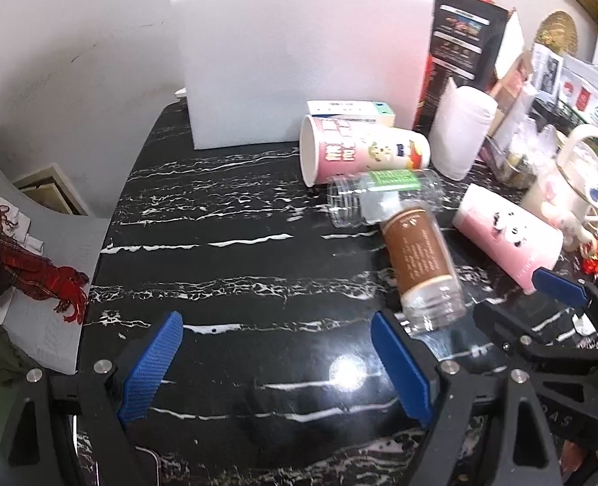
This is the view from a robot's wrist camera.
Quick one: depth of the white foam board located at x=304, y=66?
31.2 cm
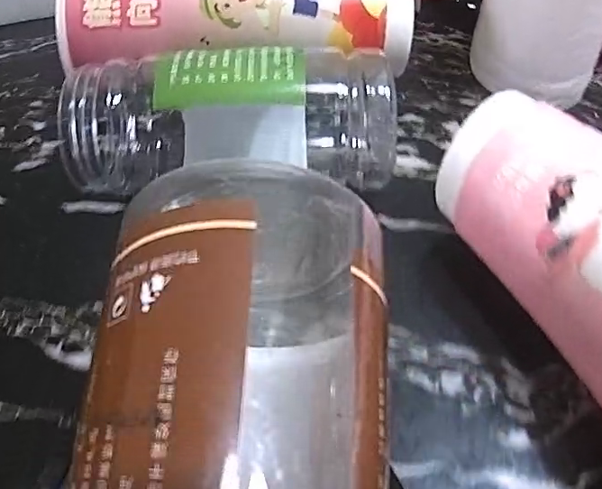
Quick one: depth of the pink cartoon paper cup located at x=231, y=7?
23.6 cm
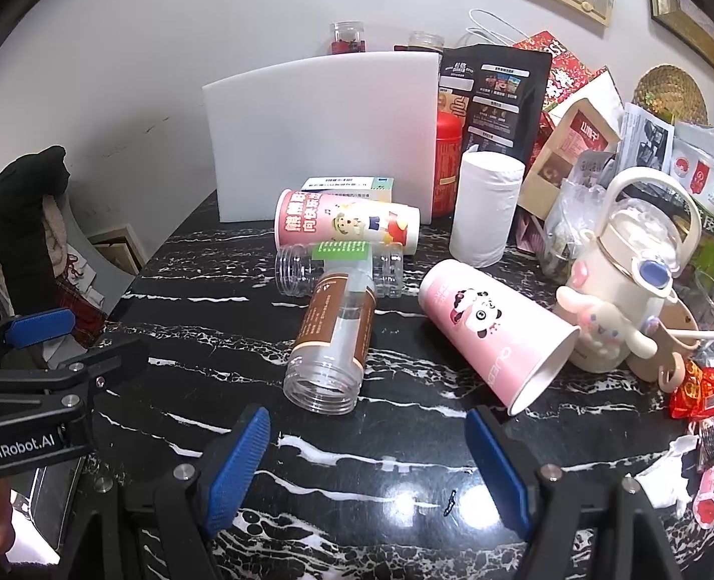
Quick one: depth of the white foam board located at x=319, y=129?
38.5 cm
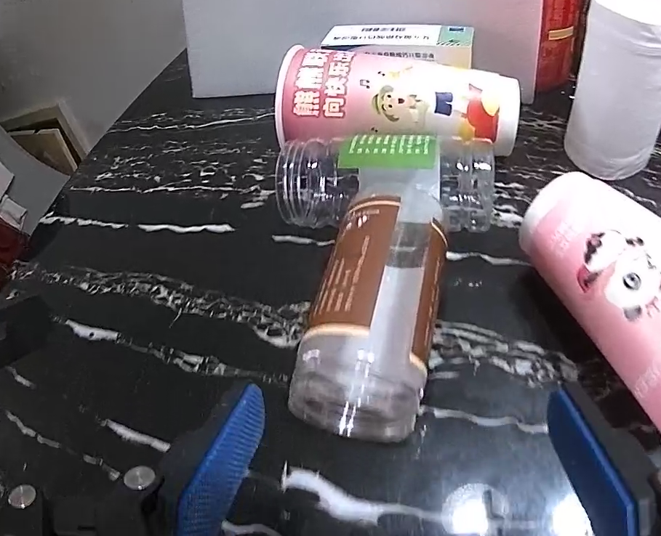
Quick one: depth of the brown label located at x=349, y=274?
20.4 cm
